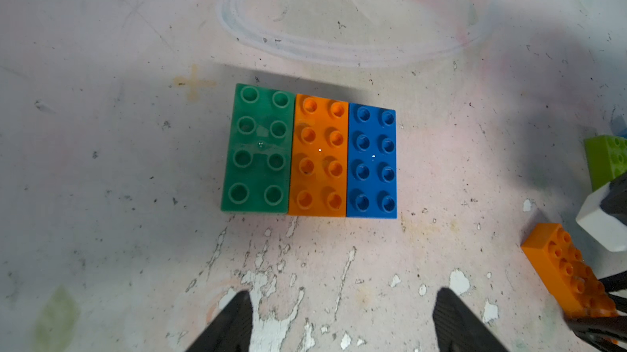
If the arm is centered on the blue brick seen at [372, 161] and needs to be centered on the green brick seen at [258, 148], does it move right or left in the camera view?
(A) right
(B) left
B
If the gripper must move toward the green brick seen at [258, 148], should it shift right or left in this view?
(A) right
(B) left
B
